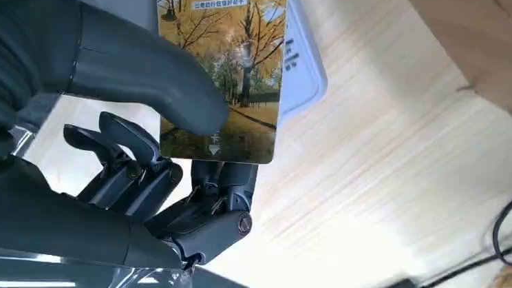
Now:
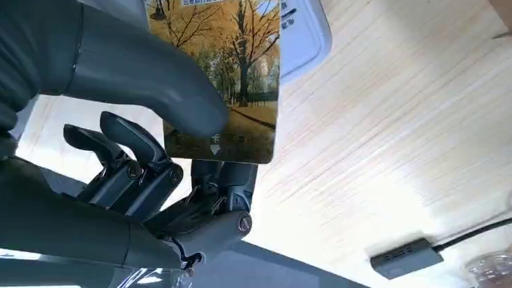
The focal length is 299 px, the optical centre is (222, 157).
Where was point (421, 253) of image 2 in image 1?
out of view
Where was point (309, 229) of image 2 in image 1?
[298, 270]
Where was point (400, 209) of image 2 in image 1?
[384, 248]
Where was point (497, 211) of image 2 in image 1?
[474, 251]
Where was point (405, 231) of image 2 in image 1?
[390, 272]
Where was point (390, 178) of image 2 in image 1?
[375, 216]
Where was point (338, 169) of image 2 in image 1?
[327, 207]
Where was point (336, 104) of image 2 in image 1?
[326, 144]
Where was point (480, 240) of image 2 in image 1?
[461, 281]
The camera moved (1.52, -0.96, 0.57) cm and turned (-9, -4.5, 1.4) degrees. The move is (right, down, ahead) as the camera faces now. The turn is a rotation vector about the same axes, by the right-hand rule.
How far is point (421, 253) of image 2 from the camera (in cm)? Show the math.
Match in image 1: out of view, so can't triangulate
Depth ≈ 33.9 cm
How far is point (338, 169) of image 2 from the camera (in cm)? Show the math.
Match in image 1: (327, 207)
Lens distortion: small
Without the rotation = (327, 207) rotated by (9, 4.5, -1.4) degrees = (353, 157)
Disparity in x = 353 - 338 = 15 px
Pixels from centre = 353 - 222 = 131 px
Depth = (focal length · move right - pixels from centre · move ahead) / disparity = (299 · 1.52 - 131 · 0.57) / 15 = (454.48 - 74.67) / 15 = 379.81 / 15 = 25.3 cm
